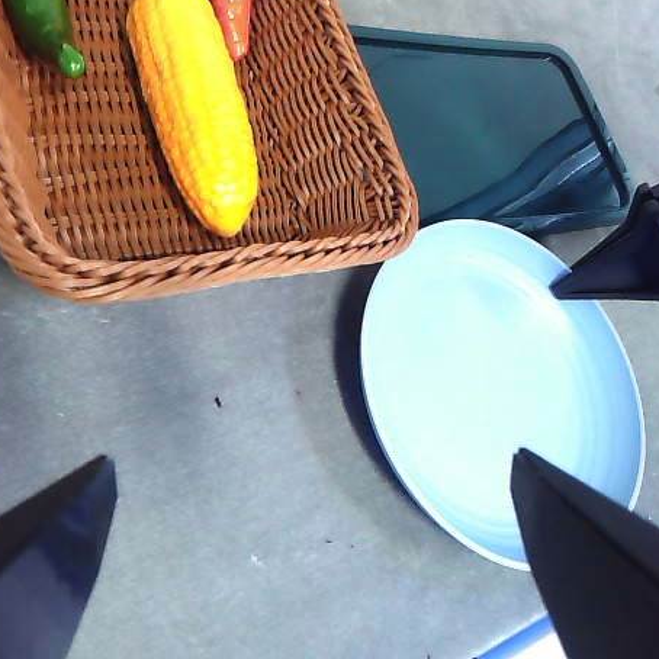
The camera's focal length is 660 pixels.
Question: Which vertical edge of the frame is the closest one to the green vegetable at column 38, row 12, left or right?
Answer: left

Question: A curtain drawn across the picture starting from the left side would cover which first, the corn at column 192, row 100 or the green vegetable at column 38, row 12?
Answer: the green vegetable

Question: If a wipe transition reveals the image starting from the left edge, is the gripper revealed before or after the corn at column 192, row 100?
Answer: after

